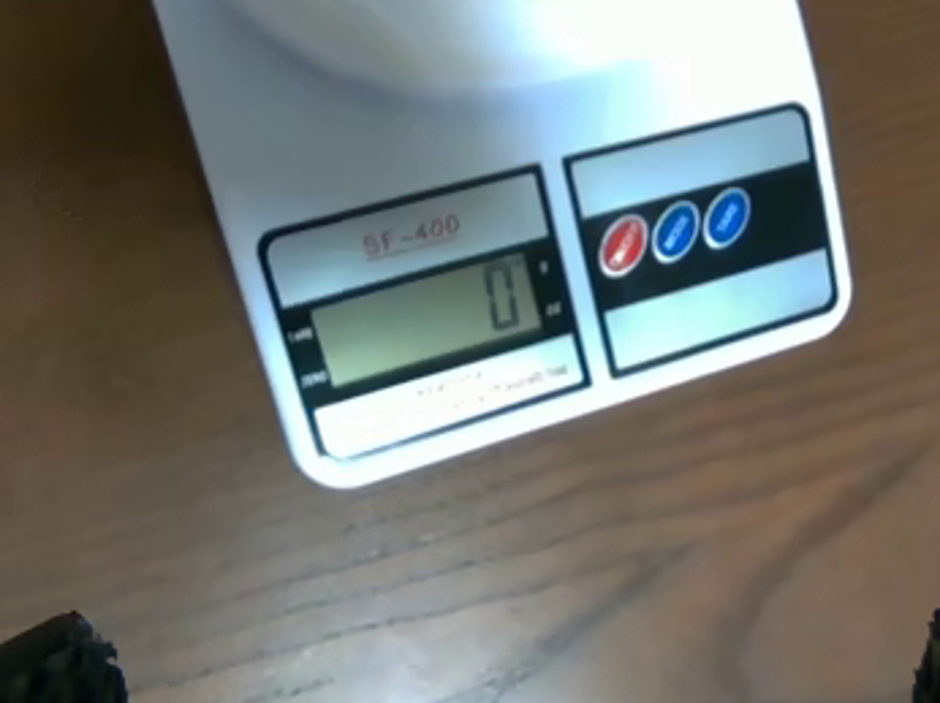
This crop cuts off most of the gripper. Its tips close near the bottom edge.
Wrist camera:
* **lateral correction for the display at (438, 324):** left
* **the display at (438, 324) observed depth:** 20.7 cm
